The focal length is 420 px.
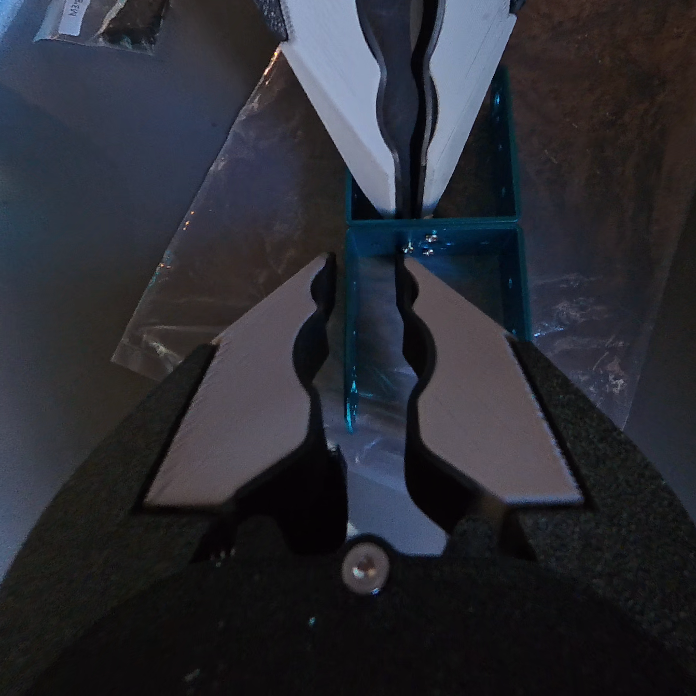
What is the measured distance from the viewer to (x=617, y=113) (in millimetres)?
146

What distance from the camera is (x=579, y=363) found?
5.57 inches

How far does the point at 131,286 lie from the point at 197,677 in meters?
0.147

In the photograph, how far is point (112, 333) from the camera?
6.49 inches

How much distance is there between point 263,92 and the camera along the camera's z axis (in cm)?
16.7

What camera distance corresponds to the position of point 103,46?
0.178m

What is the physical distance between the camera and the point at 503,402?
7.9cm

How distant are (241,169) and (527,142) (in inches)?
4.49

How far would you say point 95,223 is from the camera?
0.558ft

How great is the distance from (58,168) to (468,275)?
17.5 cm

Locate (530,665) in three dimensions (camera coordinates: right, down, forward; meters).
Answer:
(0.020, 0.033, 0.047)

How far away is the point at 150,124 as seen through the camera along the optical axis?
17.2 cm

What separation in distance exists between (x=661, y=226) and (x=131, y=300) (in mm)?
200

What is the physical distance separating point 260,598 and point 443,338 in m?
0.061

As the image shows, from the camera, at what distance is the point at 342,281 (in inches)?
6.08

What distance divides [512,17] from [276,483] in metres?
0.124

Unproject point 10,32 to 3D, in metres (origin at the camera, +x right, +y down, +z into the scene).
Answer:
(-0.153, -0.146, 0.184)

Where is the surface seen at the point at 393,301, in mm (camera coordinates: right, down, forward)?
(18, -18, 151)
